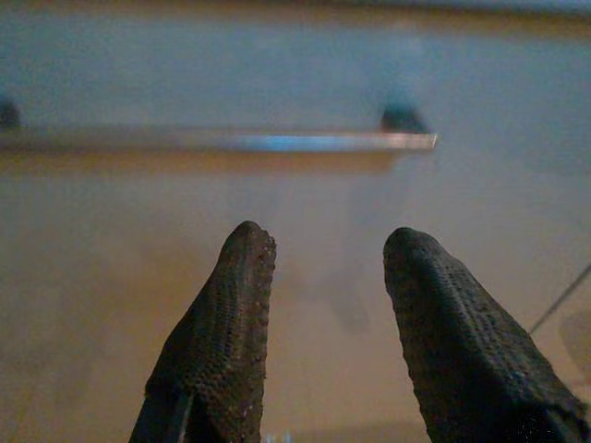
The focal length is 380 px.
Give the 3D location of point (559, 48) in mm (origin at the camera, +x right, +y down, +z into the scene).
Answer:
(112, -75, 160)

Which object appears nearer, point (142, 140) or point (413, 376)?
point (413, 376)

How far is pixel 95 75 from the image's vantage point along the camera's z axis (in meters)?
0.15

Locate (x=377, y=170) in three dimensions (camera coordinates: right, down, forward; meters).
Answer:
(0.040, -0.027, 0.195)

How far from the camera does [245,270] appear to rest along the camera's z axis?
0.251ft

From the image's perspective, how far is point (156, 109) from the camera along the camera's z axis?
159 mm

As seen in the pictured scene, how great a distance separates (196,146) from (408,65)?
0.10 meters

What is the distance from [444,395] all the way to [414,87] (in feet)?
0.46

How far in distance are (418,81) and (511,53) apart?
40 millimetres

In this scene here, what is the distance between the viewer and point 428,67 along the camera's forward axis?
16.2cm

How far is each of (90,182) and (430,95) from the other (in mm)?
168

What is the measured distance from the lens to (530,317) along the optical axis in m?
0.33

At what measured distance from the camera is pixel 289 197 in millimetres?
202

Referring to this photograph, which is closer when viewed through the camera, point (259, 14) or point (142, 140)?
point (259, 14)

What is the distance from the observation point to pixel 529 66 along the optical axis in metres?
0.17

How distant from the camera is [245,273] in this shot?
75mm

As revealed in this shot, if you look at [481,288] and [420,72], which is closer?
[481,288]

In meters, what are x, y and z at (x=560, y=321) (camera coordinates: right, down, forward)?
(0.237, 0.091, 0.338)

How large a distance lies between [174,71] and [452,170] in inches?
5.77

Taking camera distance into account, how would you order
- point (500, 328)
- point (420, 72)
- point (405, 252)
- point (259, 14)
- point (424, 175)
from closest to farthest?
point (500, 328) → point (405, 252) → point (259, 14) → point (420, 72) → point (424, 175)

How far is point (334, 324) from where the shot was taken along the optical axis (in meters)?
0.29

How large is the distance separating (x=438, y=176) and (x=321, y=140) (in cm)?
7.4

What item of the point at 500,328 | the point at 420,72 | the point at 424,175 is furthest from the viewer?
the point at 424,175
